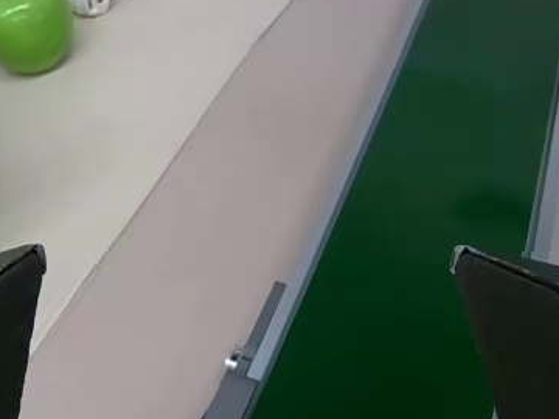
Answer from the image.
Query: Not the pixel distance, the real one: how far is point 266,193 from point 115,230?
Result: They're about 9.0 centimetres apart.
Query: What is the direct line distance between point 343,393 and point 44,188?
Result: Around 23.1 centimetres, point to point.
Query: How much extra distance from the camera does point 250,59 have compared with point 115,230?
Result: The gap is 10.8 centimetres.
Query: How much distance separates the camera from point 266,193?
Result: 36.1 centimetres.
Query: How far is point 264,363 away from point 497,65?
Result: About 20.9 centimetres, straight-line.
